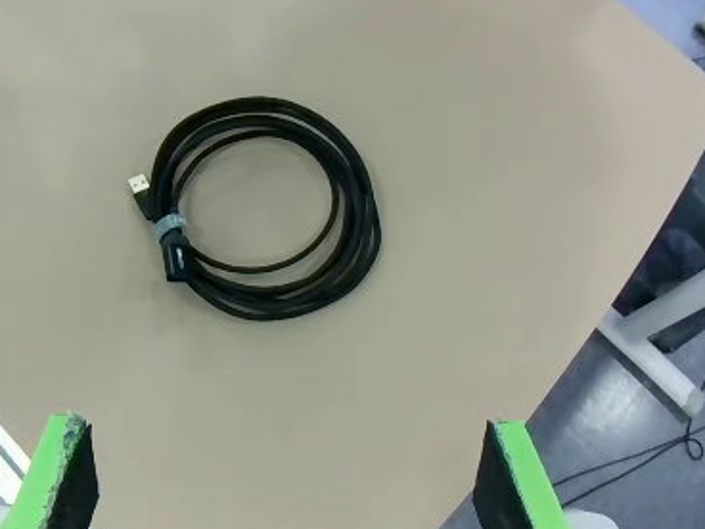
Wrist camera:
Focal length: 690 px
- Not the length, the width: how wide is the larger coil? Roughly is fine. Reply in plain English.
- Somewhere near 148 mm.
